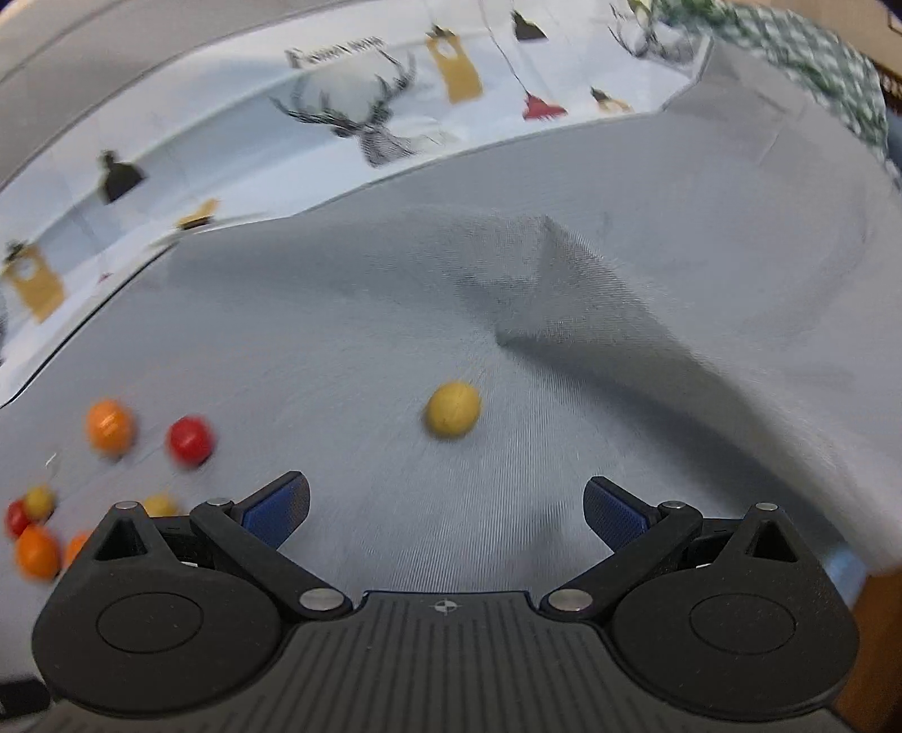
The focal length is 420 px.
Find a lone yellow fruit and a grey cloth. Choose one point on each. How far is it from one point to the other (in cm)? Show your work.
Lone yellow fruit: at (452, 410), depth: about 20.9 cm
Grey cloth: at (564, 281), depth: about 21.8 cm
Difference across the image: about 9.1 cm
Depth difference = 21.8 - 20.9 = 0.9 cm
Straight-line distance = sqrt(difference across the image^2 + depth difference^2) = sqrt(9.1^2 + 0.9^2) = 9.1 cm
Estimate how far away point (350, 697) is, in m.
0.04
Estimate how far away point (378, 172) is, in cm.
42.6
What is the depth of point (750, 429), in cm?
16.3
